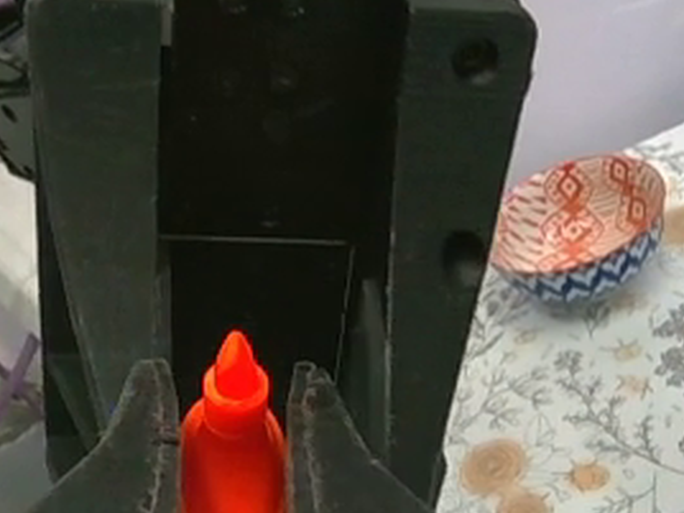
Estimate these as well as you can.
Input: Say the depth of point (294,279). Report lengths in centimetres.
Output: 19.4 centimetres.
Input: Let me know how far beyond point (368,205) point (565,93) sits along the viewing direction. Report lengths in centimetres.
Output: 60.3 centimetres.
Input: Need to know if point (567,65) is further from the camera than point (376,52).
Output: Yes.
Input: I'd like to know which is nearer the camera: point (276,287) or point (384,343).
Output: Point (384,343).
